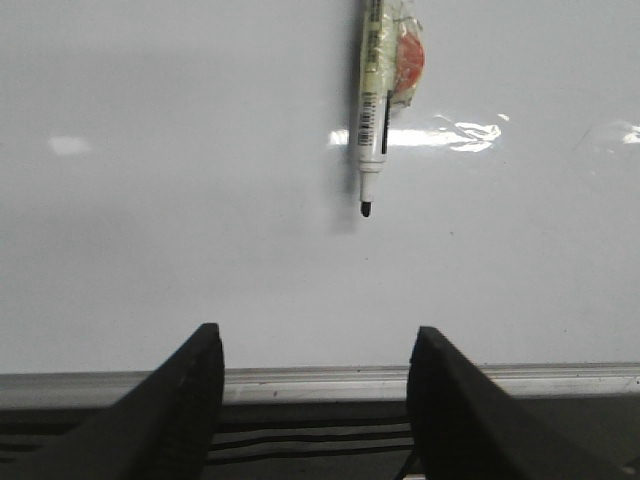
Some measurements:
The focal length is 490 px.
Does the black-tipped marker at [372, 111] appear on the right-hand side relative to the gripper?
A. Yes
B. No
A
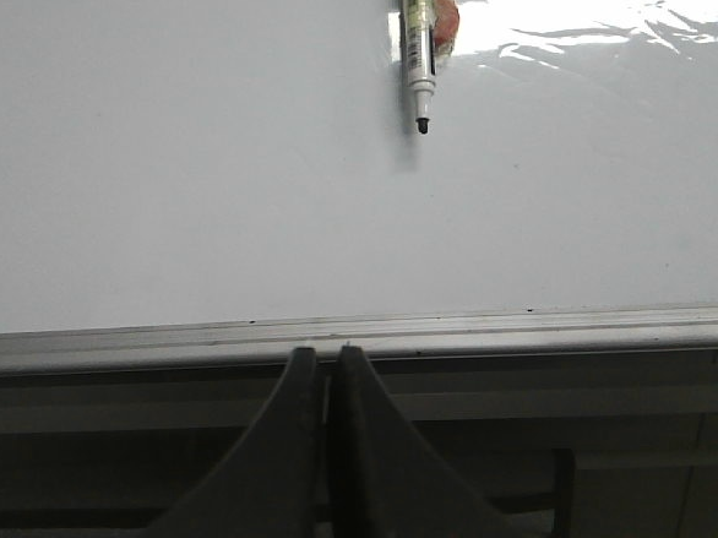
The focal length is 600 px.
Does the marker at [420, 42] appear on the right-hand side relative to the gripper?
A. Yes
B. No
A
